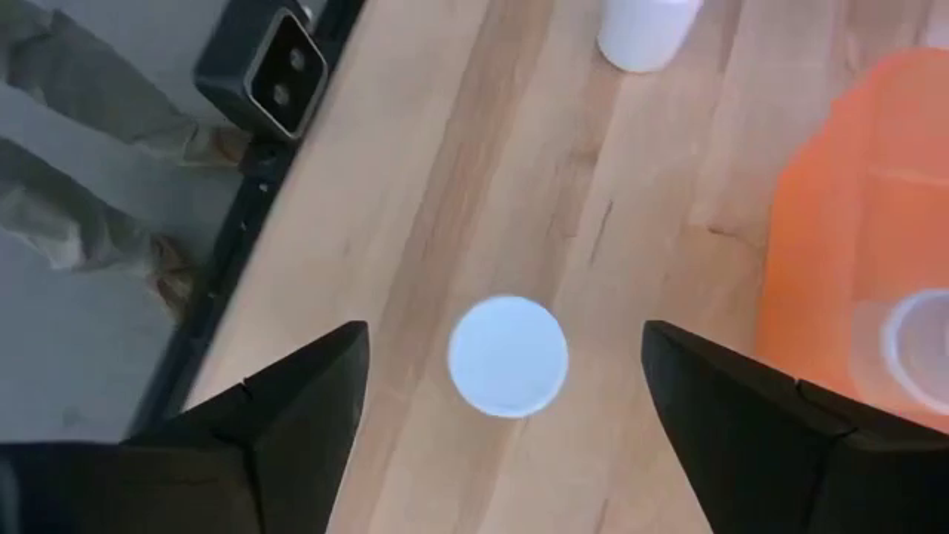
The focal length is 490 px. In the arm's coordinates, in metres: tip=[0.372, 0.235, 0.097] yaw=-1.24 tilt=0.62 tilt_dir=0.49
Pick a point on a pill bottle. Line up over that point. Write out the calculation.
Pill bottle: at (506, 356)
Where the gripper would land: (521, 358)
Offset right in the image ≈ -0.004 m
Offset up in the image ≈ 0.000 m
Image right, in the arm's axes = (cos(yaw), sin(yaw)) = (cos(-1.24), sin(-1.24)) = (0.325, -0.946)
Image up, in the arm's axes = (-sin(yaw), cos(yaw)) = (0.946, 0.325)
Move = offset right * image right + offset up * image up = -0.004 * (0.325, -0.946) + 0.000 * (0.946, 0.325) = (-0.001, 0.004) m
New position = tip + move = (0.372, 0.235) + (-0.001, 0.004) = (0.371, 0.239) m
Length of the move = sqrt((-0.001)^2 + 0.004^2) = 0.004 m
Lined up before moving (within 0.02 m)? 0.004 < 0.02, so yes
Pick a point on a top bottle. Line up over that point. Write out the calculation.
Top bottle: at (644, 34)
Where the gripper would land: (521, 358)
Offset right in the image ≈ 0.057 m
Offset up in the image ≈ 0.141 m
Image right, in the arm's axes = (cos(yaw), sin(yaw)) = (cos(-1.24), sin(-1.24)) = (0.325, -0.946)
Image up, in the arm's axes = (-sin(yaw), cos(yaw)) = (0.946, 0.325)
Move = offset right * image right + offset up * image up = 0.057 * (0.325, -0.946) + 0.141 * (0.946, 0.325) = (0.152, -0.008) m
New position = tip + move = (0.372, 0.235) + (0.152, -0.008) = (0.524, 0.227) m
Length of the move = sqrt(0.152^2 + (-0.008)^2) = 0.152 m
Lined up before moving (within 0.02 m)? 0.152 >= 0.02, so no
